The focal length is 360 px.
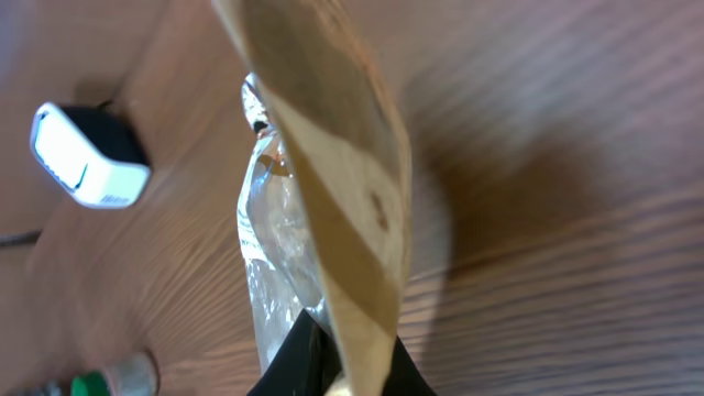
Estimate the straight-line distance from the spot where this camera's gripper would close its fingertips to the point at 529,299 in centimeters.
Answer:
14.6

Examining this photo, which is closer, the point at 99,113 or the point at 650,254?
the point at 650,254

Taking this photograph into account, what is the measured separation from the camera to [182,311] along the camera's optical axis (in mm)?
440

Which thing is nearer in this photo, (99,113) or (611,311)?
(611,311)

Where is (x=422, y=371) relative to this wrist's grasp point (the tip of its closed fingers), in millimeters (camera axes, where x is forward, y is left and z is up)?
(149, -51, -85)

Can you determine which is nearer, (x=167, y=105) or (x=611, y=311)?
(x=611, y=311)

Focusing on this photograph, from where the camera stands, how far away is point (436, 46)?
8.47 inches

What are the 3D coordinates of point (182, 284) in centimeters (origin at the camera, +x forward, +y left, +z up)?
(43.3, 20.4, -10.7)

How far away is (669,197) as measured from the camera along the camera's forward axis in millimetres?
159

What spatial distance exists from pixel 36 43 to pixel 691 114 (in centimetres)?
54.5

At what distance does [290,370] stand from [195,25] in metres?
0.394

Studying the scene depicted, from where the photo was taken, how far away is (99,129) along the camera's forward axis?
0.436m

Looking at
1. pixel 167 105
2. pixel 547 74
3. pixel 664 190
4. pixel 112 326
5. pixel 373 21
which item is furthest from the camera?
pixel 112 326

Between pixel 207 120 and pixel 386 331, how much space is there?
34.8 cm

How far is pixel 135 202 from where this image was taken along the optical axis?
490 mm

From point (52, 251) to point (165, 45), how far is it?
2.072 ft

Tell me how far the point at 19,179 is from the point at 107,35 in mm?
381

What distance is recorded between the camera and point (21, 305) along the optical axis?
958 mm

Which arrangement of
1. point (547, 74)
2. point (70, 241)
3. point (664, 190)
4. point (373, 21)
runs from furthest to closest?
point (70, 241) → point (373, 21) → point (547, 74) → point (664, 190)

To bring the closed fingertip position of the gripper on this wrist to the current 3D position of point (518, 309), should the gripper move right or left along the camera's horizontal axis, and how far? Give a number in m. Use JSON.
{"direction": "right", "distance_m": 0.097}

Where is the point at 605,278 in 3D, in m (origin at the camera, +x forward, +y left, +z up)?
(0.176, -0.128, -0.041)

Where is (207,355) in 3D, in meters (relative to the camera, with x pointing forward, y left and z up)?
(0.414, 0.165, -0.186)

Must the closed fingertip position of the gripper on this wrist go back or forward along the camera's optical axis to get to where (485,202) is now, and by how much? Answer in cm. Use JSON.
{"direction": "forward", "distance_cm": 11.2}

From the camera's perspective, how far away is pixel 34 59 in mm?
395

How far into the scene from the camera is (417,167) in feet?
0.758

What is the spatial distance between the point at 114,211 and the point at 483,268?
1.775 feet

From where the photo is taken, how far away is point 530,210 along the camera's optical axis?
0.633 feet
